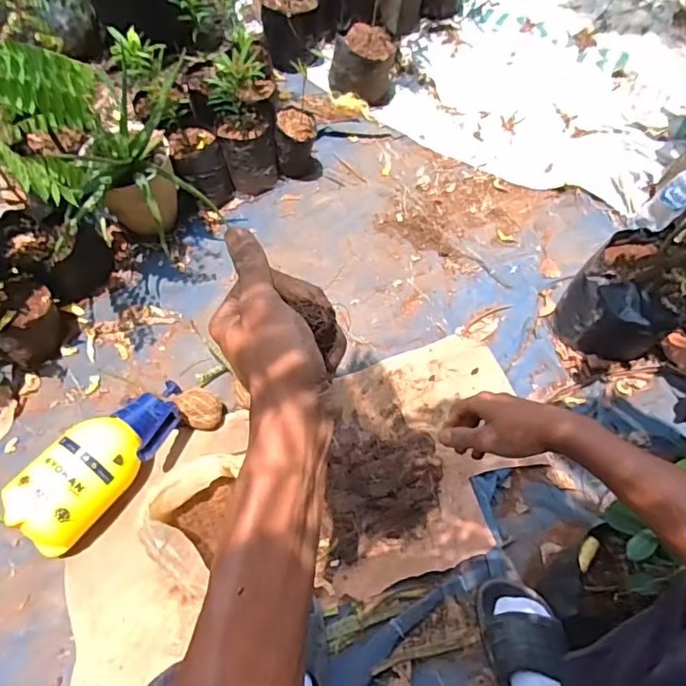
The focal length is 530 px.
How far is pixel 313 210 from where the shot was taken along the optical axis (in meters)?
1.181

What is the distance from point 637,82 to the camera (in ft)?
4.607

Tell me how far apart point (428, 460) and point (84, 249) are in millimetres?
772

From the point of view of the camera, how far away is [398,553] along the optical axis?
0.823 m

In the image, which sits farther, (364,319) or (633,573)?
(364,319)

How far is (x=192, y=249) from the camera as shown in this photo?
3.678ft

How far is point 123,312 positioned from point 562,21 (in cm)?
147.6

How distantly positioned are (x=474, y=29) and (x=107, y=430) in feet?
4.846

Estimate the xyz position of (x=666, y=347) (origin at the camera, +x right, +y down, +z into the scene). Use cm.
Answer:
(62.6, 0.9, 102.8)

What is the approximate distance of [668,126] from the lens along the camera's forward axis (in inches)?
51.68

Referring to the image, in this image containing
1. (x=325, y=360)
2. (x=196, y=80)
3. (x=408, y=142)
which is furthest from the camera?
(x=408, y=142)

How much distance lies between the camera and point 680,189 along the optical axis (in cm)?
104.7

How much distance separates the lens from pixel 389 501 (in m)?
0.837

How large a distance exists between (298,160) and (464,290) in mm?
480

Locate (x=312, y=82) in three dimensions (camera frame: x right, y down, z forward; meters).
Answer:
(-0.082, -0.686, 1.379)

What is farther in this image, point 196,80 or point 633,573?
point 196,80

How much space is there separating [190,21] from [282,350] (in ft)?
3.372

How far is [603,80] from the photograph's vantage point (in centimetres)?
140.5

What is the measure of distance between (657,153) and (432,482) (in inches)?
39.32

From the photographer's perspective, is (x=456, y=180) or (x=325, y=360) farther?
(x=456, y=180)

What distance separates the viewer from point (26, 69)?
0.653 m

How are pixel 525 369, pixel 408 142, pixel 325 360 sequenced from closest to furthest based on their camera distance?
1. pixel 325 360
2. pixel 525 369
3. pixel 408 142

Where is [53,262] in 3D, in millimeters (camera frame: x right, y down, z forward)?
(-529, -148, 952)
